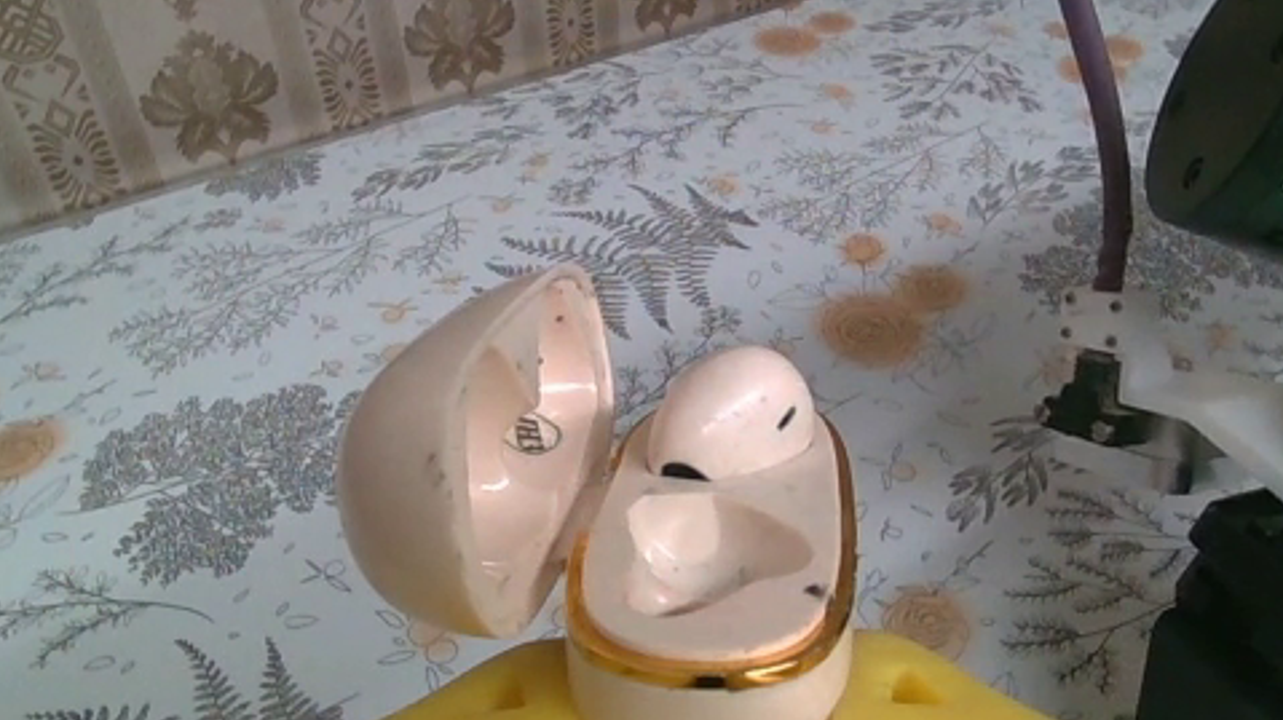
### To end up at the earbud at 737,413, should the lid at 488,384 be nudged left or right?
Right.

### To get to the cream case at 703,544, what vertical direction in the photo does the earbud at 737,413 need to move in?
Down.

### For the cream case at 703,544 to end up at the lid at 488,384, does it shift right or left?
Left.

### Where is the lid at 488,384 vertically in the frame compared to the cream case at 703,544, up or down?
Up.

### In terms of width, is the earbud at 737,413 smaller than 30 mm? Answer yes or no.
Yes.

